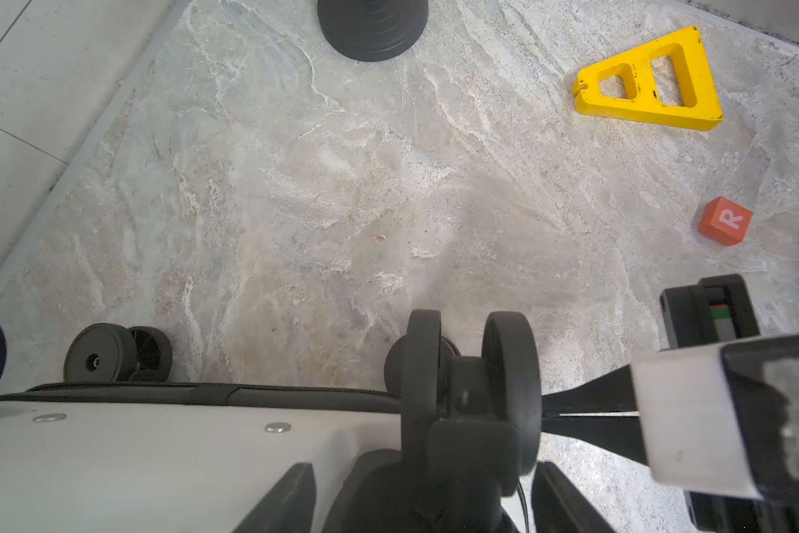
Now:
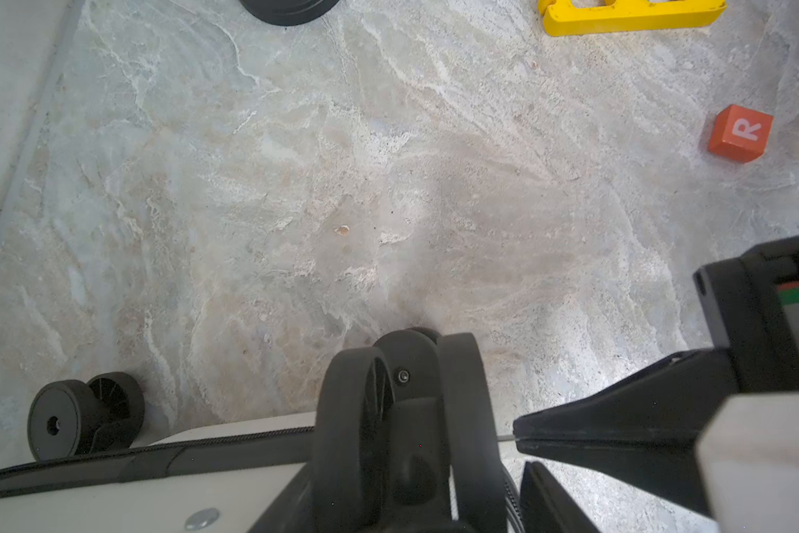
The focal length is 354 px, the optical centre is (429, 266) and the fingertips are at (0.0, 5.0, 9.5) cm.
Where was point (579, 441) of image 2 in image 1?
[579, 416]
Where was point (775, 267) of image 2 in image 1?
[710, 293]
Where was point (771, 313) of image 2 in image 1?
[706, 324]
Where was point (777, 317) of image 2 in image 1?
[710, 327]
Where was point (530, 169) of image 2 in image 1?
[549, 217]
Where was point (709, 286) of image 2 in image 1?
[667, 303]
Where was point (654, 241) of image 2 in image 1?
[647, 297]
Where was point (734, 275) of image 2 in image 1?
[683, 296]
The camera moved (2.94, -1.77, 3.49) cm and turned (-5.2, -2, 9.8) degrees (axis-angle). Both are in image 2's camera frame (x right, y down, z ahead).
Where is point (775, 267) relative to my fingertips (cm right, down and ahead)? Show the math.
In image 1: (710, 293)
Lens distortion: small, but non-square pixels can throw off triangulation
Depth by eye ≈ 9.9 cm
Right of the camera = (x - centre x) · depth / focal length = (775 - 429) · 9.9 / 354 = 9.7 cm
Down from the camera = (y - centre y) · depth / focal length = (267 - 266) · 9.9 / 354 = 0.0 cm
From the fingertips = (right, down, depth) - fingertips = (9.7, 0.0, 9.9) - (0.0, 5.0, 9.5) = (9.7, -5.0, 0.4) cm
If I closed now, would that point be between the fingertips? no
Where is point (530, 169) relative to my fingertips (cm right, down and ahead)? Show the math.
In image 1: (549, 217)
Lens distortion: small
Corrected for the turn = (549, 217) rotated by (5.2, 2, -9.8) degrees = (552, 161)
Parallax in x = 552 - 530 = 22 px
Pixels from centre = 552 - 429 = 123 px
Depth = (focal length · move right - pixels from centre · move ahead) / parallax = (354 · 2.94 - 123 · 3.49) / 22 = (1040.76 - 429.27) / 22 = 611.49 / 22 = 27.8 cm
Right of the camera ≈ 8.0 cm
Down from the camera ≈ -7.2 cm
From the fingertips = (right, down, depth) - fingertips = (8.0, -7.2, 27.8) - (0.0, 5.0, 9.5) = (8.0, -12.2, 18.3) cm
If I closed now, would that point be between the fingertips? no
